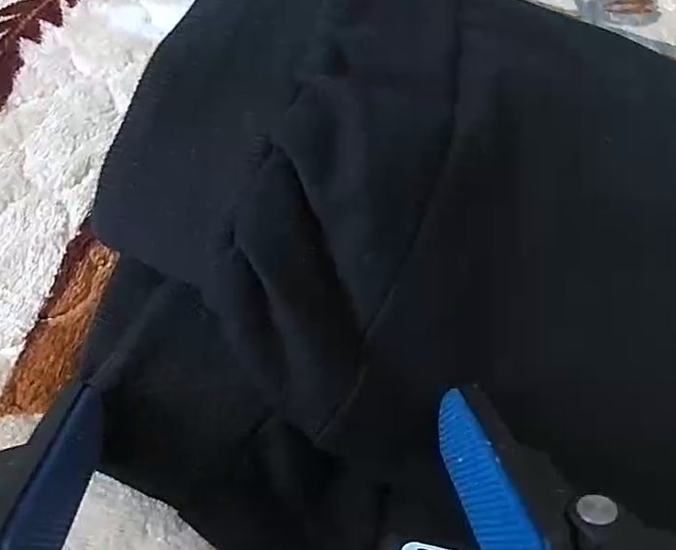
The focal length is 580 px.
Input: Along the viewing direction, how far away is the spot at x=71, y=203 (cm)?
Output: Looks like 14 centimeters.
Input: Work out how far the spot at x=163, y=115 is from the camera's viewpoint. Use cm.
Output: The camera is 12 centimeters from the spot at x=163, y=115.
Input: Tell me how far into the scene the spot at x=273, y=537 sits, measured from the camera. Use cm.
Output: I'd estimate 11 centimeters.
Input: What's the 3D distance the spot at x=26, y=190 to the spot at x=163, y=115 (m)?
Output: I get 0.05 meters.
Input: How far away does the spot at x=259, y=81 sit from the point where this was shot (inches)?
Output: It's roughly 5 inches from the lens.
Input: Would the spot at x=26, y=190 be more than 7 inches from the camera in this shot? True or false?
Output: false
